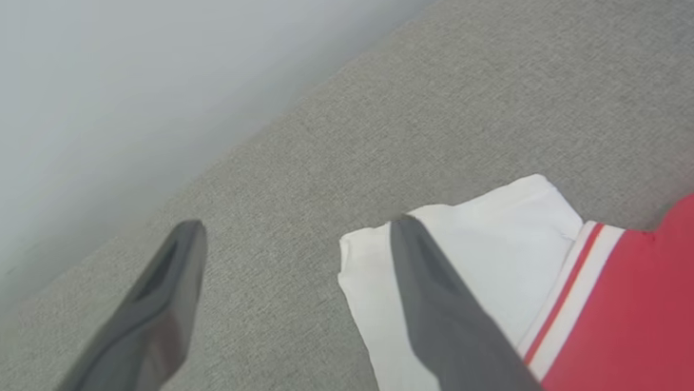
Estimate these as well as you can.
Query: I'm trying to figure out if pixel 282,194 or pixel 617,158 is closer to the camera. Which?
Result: pixel 617,158
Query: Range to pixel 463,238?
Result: 279 mm
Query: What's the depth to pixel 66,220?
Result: 492 mm
